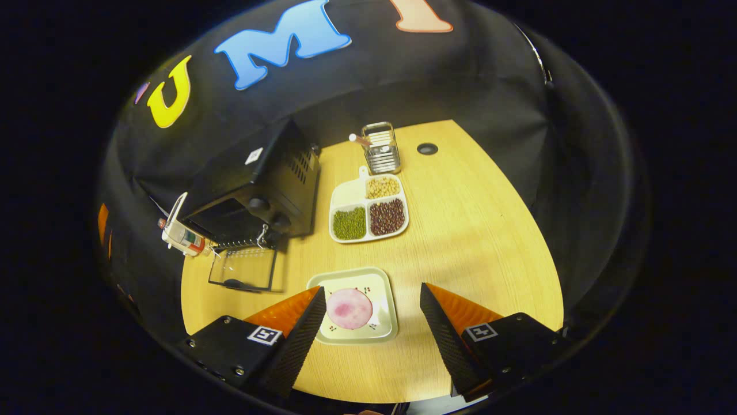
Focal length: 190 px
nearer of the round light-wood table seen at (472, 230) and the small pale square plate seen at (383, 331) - the small pale square plate
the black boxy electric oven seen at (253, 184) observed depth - 23.2 centimeters
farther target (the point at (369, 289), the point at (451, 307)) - the point at (369, 289)
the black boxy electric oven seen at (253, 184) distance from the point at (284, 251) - 21.0 centimeters
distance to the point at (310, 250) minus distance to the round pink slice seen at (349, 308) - 9.9 centimeters
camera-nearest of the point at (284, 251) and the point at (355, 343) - the point at (355, 343)
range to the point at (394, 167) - 39.1 centimeters
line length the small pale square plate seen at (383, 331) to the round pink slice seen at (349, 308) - 7.1 centimeters
